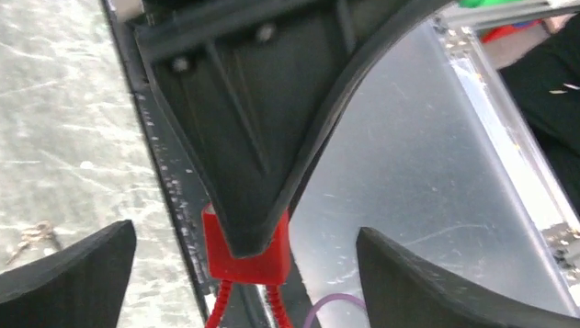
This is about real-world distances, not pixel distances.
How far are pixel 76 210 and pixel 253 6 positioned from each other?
16.22 inches

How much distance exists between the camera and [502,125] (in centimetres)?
67.8

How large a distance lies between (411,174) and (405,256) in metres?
0.492

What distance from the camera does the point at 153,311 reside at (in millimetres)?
419

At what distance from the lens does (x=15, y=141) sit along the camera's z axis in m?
0.438

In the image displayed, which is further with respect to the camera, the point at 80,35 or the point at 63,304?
the point at 80,35

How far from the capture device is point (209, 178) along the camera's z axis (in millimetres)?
136

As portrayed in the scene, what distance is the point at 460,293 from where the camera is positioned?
0.087 meters

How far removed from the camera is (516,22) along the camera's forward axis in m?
0.770

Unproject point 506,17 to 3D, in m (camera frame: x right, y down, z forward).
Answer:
(0.385, -0.261, 0.750)

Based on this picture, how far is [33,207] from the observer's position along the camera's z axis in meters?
0.419

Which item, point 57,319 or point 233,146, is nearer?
point 57,319

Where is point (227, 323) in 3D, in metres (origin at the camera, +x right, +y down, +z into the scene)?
(-0.071, 0.182, 0.437)

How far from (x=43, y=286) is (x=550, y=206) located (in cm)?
73.4

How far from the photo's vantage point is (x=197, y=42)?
0.368 ft

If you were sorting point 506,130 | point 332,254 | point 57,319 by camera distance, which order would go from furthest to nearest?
point 506,130 > point 332,254 > point 57,319

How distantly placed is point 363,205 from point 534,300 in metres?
0.285

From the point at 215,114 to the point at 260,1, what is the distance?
3.7cm

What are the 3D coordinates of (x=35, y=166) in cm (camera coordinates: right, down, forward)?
(-29.3, 0.3, 43.5)

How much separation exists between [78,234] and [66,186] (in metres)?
0.060

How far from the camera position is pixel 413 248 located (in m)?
0.541

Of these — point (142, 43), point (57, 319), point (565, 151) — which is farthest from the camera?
point (565, 151)

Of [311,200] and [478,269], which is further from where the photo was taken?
[478,269]
